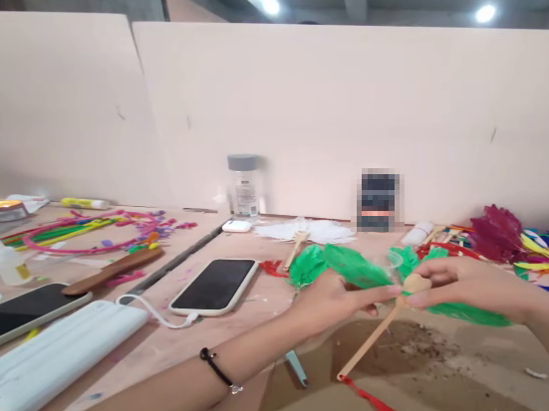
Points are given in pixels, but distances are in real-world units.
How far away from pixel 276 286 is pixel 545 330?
1.131 ft

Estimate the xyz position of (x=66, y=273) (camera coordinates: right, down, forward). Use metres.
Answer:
(-0.316, 0.146, 0.573)

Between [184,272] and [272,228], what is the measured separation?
22.1 centimetres

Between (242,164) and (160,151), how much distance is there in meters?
0.224

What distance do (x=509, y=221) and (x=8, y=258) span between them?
0.855 metres

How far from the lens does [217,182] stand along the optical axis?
811 mm

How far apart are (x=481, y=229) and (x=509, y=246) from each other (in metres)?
0.084

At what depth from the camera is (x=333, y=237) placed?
638 mm

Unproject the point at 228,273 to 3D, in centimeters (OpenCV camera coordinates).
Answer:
(-6.6, 14.1, 51.0)

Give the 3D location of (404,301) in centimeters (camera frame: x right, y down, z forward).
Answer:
(13.6, 13.4, 30.6)

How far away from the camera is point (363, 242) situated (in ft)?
2.025

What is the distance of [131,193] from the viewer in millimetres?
909

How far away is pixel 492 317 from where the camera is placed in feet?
0.900

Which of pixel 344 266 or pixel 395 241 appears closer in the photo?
pixel 344 266

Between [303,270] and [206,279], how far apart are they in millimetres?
147

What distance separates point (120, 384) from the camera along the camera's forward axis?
0.324 meters

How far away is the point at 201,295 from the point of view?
45.3 centimetres

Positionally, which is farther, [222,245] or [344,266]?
[222,245]

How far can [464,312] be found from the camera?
284 mm

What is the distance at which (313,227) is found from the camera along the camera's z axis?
68.1 cm
